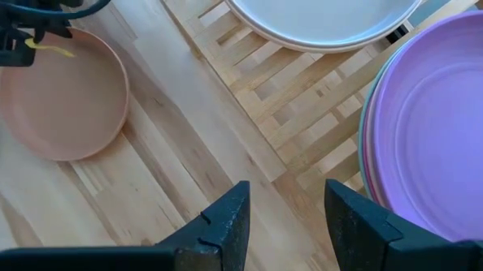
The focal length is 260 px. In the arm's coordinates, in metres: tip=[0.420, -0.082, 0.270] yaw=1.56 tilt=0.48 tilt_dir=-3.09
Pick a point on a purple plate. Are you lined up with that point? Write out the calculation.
Purple plate: pixel (446, 134)
Going straight down, the gripper lands at: (275, 181)
Error right in the picture ≈ 0.117 m
Error up in the picture ≈ 0.037 m
Picture right, in the arm's axes = (cos(yaw), sin(yaw)) = (cos(1.56), sin(1.56)) = (0.011, 1.000)
Picture up, in the arm's axes = (-sin(yaw), cos(yaw)) = (-1.000, 0.011)
Move = error right × picture right + error up × picture up = 0.117 × (0.011, 1.000) + 0.037 × (-1.000, 0.011) = (-0.036, 0.117) m
New position = tip + move = (0.420, -0.082) + (-0.036, 0.117) = (0.384, 0.035) m
Distance to move = √((-0.036)² + 0.117²) = 0.122 m
Lined up (within 0.02 m)? 0.122 ≥ 0.02, so no
